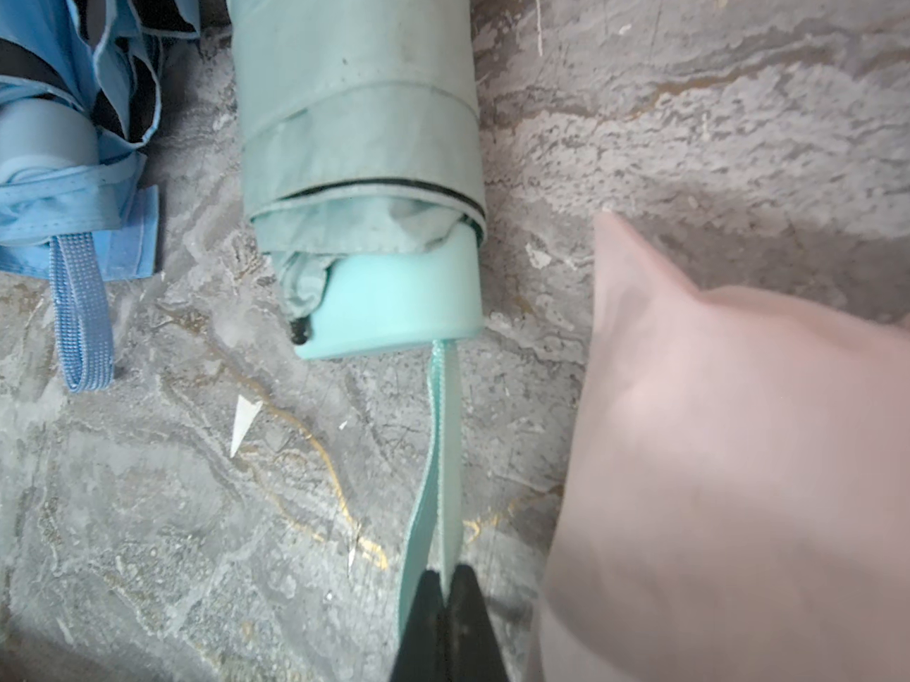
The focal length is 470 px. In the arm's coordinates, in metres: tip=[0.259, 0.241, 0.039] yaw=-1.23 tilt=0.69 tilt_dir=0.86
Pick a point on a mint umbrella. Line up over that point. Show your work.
Mint umbrella: at (365, 129)
Going straight down, the gripper lands at: (498, 553)
Gap right in the picture ≈ -0.012 m
Gap up in the picture ≈ 0.086 m
Picture right, in the arm's axes = (cos(yaw), sin(yaw)) = (cos(-1.23), sin(-1.23)) = (0.334, -0.942)
Picture up, in the arm's axes = (-sin(yaw), cos(yaw)) = (0.942, 0.334)
Move = gap right × picture right + gap up × picture up = -0.012 × (0.334, -0.942) + 0.086 × (0.942, 0.334) = (0.077, 0.040) m
Goal = tip + move = (0.259, 0.241) + (0.077, 0.040) = (0.336, 0.281) m
Distance to move = √(0.077² + 0.040²) = 0.087 m
Lined up to begin with (within 0.02 m)? 0.087 ≥ 0.02, so no
